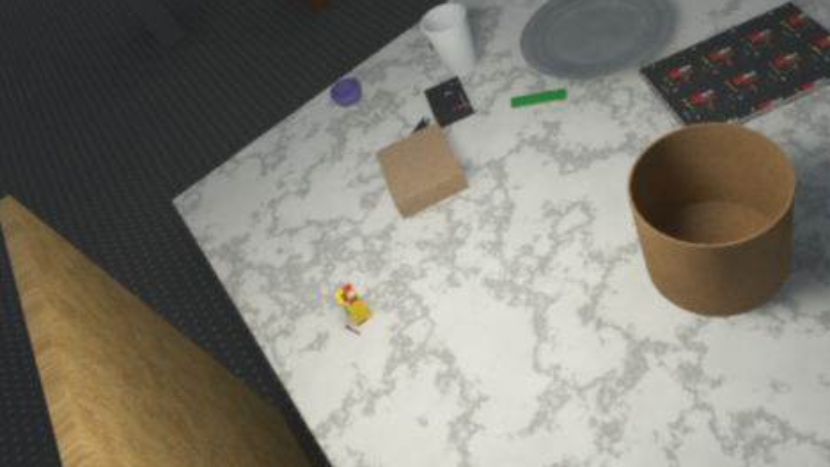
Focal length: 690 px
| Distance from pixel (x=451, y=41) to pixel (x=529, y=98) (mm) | 151 |
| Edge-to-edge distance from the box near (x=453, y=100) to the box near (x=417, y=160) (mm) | 21 |
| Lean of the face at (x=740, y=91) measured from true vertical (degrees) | 90 |
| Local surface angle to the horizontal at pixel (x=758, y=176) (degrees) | 89 |
